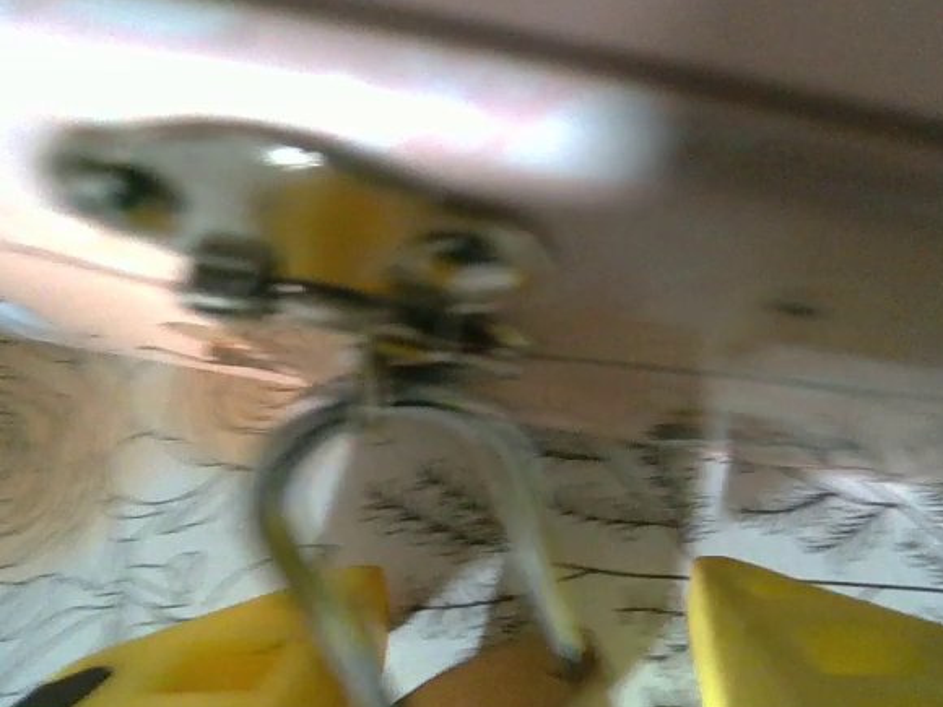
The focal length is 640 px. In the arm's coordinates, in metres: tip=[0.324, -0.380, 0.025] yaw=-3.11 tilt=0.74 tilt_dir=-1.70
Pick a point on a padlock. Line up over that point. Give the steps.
Padlock: pixel (488, 706)
Going straight down, the gripper lands at: (534, 591)
Gap right in the image: about -0.007 m
Gap up in the image: about -0.016 m
Image right, in the arm's axes = (cos(yaw), sin(yaw)) = (cos(-3.11), sin(-3.11)) = (-1.000, -0.032)
Image up, in the arm's axes = (-sin(yaw), cos(yaw)) = (0.032, -1.000)
Move = gap right * image right + gap up * image up = -0.007 * (-1.000, -0.032) + (-0.016) * (0.032, -1.000) = (0.006, 0.016) m
New position = tip + move = (0.324, -0.380) + (0.006, 0.016) = (0.330, -0.364) m
Distance to move = sqrt(0.006^2 + 0.016^2) = 0.017 m
Lined up before the move (within 0.02 m)? 0.017 < 0.02, so yes
